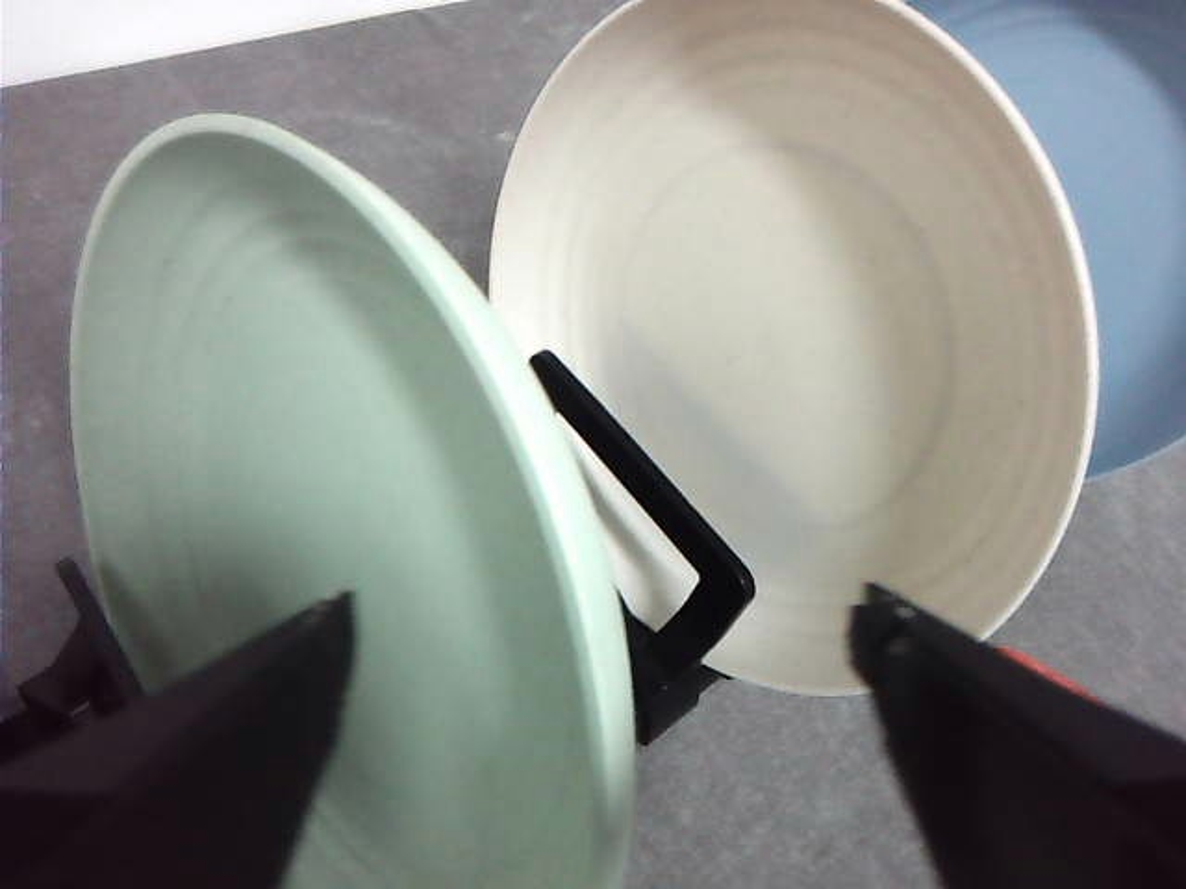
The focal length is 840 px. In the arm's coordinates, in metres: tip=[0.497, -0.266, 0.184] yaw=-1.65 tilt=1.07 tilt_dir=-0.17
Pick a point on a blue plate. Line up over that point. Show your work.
Blue plate: pixel (1094, 69)
Going straight down, the gripper lands at: (605, 615)
Gap right in the image ≈ 0.184 m
Gap up in the image ≈ 0.241 m
Image right, in the arm's axes = (cos(yaw), sin(yaw)) = (cos(-1.65), sin(-1.65)) = (-0.079, -0.997)
Image up, in the arm's axes = (-sin(yaw), cos(yaw)) = (0.997, -0.079)
Move = gap right · image right + gap up · image up = 0.184 · (-0.079, -0.997) + 0.241 · (0.997, -0.079) = (0.226, -0.202) m
Goal = tip + move = (0.497, -0.266) + (0.226, -0.202) = (0.723, -0.468) m
Length of the move = √(0.226² + (-0.202)²) = 0.303 m
Lined up before the move (within 0.02 m)? 0.303 ≥ 0.02, so no
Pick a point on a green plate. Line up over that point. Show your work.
Green plate: pixel (310, 415)
Going straight down, the gripper lands at: (605, 615)
Gap right in the image ≈ -0.063 m
Gap up in the image ≈ 0.066 m
Image right, in the arm's axes = (cos(yaw), sin(yaw)) = (cos(-1.65), sin(-1.65)) = (-0.079, -0.997)
Image up, in the arm's axes = (-sin(yaw), cos(yaw)) = (0.997, -0.079)
Move = gap right · image right + gap up · image up = -0.063 · (-0.079, -0.997) + 0.066 · (0.997, -0.079) = (0.071, 0.058) m
Goal = tip + move = (0.497, -0.266) + (0.071, 0.058) = (0.568, -0.208) m
Length of the move = √(0.071² + 0.058²) = 0.092 m
Lined up before the move (within 0.02 m)? 0.092 ≥ 0.02, so no
